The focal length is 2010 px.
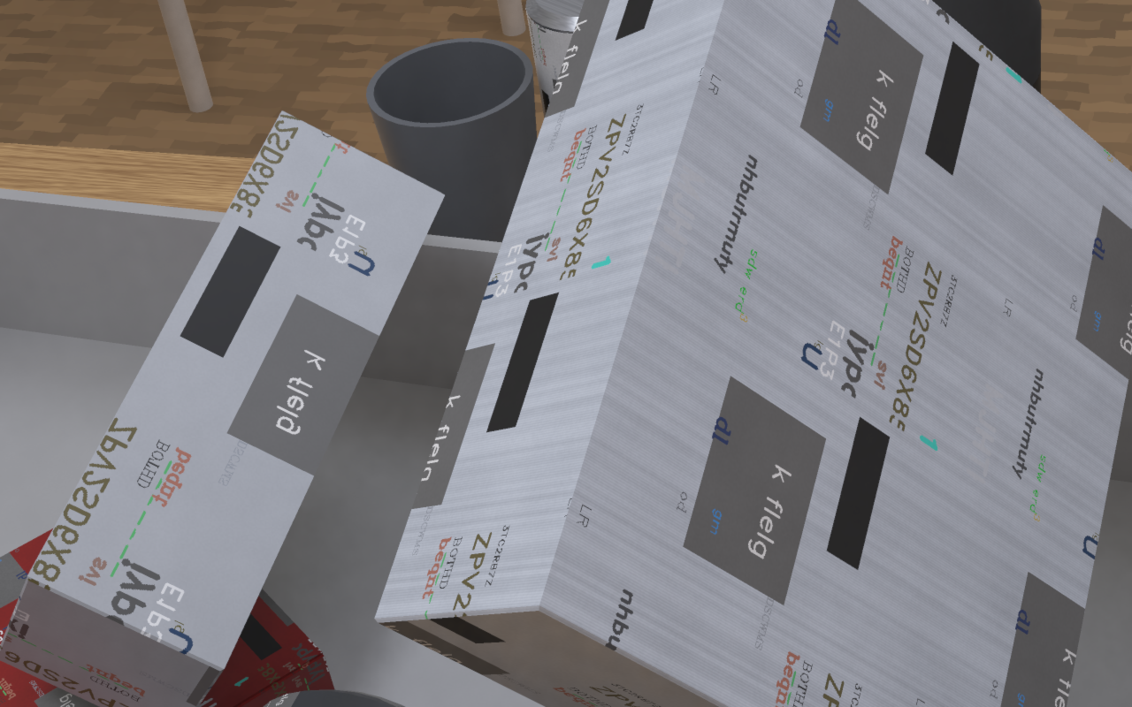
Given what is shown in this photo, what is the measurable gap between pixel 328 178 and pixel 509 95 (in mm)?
154

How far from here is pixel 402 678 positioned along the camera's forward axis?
27.06 inches

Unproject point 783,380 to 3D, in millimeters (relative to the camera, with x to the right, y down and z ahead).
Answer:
(51, 6, 474)

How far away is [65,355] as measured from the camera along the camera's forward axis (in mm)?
861

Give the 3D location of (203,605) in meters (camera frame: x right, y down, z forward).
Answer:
(-0.107, 0.075, 0.594)

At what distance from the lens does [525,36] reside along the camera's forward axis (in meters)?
2.38

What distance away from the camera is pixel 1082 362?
0.55 meters

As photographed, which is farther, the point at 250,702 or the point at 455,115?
the point at 455,115

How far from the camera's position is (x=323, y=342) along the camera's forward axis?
2.133 feet

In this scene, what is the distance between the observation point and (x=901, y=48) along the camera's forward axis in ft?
1.71

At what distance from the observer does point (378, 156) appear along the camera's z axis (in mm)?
2211

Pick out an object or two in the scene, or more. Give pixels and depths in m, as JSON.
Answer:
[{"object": "box", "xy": [222, 429], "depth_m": 0.623}]

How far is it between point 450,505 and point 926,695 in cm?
12.7

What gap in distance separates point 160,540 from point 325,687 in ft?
0.34

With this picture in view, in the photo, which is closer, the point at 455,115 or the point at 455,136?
the point at 455,136

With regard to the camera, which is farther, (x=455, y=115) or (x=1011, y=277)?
(x=455, y=115)

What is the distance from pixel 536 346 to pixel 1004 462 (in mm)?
134

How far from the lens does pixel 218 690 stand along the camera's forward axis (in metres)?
0.66
